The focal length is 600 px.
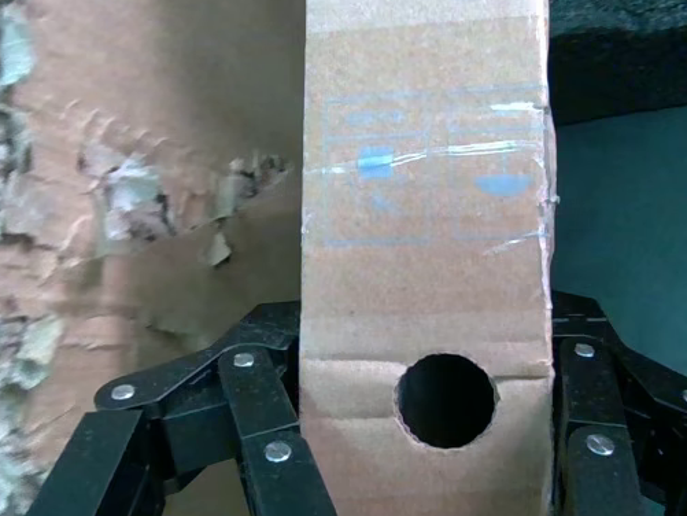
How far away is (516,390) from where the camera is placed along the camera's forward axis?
11.5 centimetres

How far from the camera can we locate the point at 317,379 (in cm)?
12.4

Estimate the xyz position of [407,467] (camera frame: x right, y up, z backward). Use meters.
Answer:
(0.013, -0.042, -0.118)

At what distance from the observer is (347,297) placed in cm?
12.4

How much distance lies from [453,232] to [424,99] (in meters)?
0.03

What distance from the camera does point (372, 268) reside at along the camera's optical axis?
0.12 meters

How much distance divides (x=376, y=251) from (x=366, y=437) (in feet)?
0.12

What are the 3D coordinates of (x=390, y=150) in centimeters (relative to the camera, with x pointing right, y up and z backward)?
(1.0, 2.2, -12.4)

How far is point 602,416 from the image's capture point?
97 millimetres

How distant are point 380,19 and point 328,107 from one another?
0.02 m

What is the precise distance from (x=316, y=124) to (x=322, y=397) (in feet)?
0.19

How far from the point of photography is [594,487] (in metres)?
0.08

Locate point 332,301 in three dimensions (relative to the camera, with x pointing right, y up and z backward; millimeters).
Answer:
(-2, -9, -125)

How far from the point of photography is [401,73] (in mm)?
125

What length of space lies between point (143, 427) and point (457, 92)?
0.09 meters

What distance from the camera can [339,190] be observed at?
0.413ft

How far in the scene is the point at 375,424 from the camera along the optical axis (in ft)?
0.40
